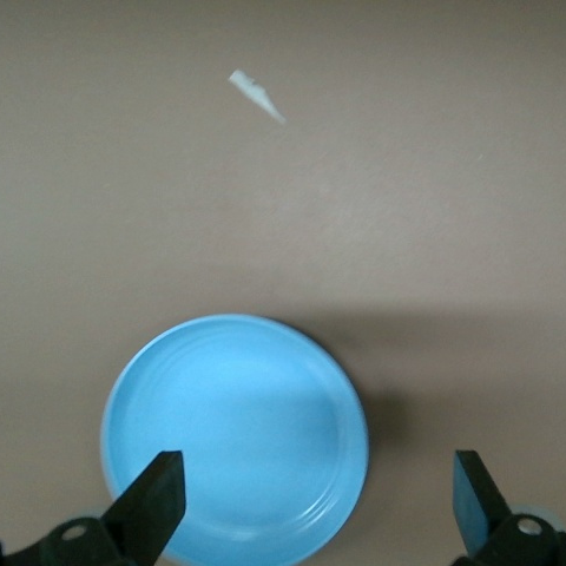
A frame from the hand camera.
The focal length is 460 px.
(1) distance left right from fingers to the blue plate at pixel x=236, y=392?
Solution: Should be 0.076 m to the left.
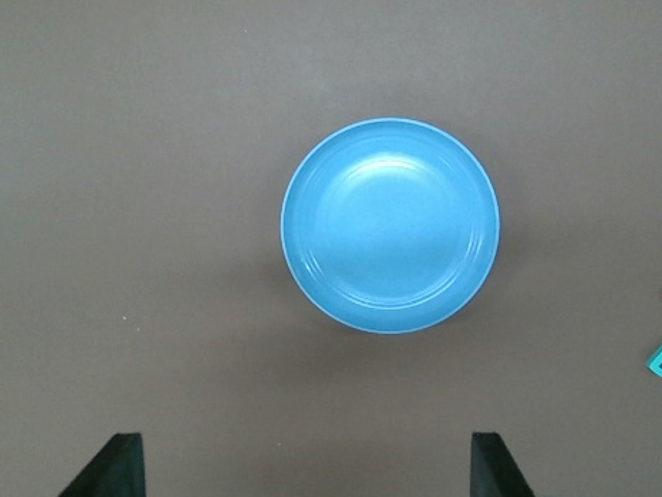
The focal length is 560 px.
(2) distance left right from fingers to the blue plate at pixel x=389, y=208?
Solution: Should be 0.051 m to the right.
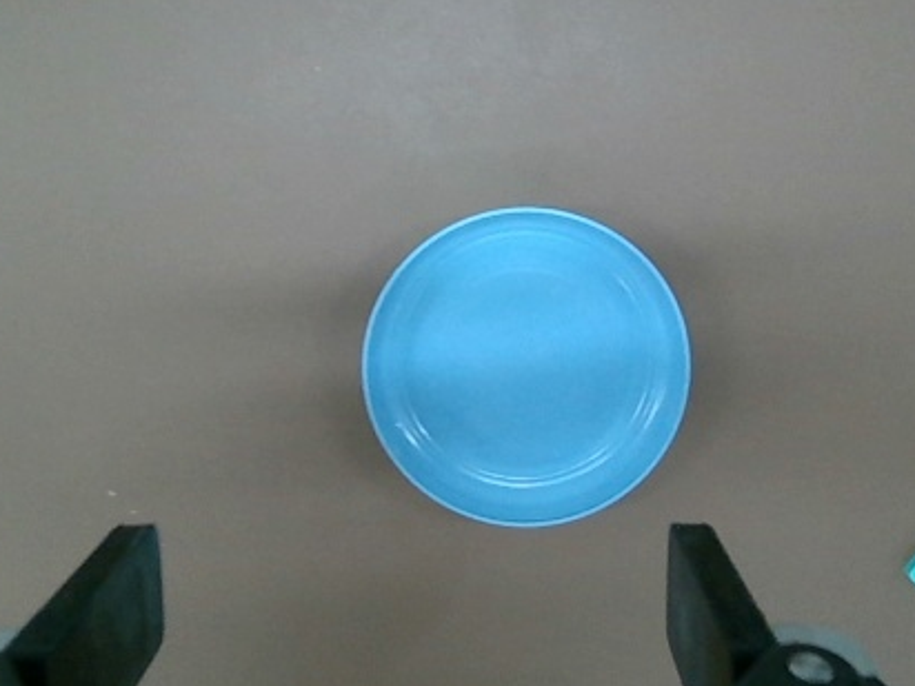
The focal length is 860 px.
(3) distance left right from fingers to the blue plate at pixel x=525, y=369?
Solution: Should be 0.043 m to the right.
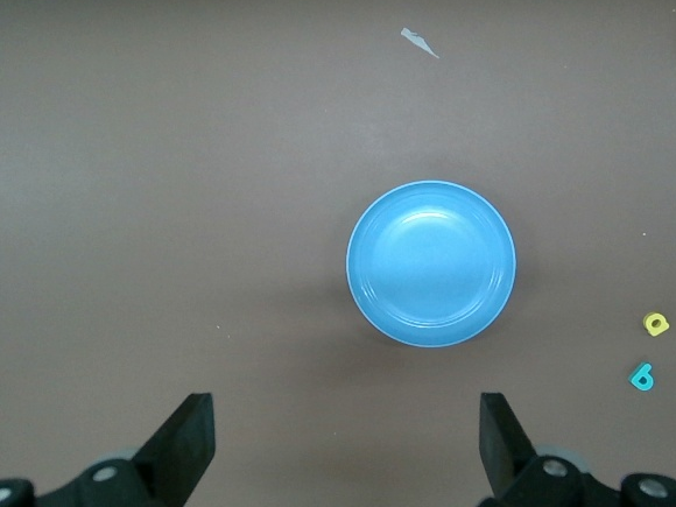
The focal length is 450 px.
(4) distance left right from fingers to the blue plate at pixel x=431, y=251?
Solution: Should be 0.076 m to the right.
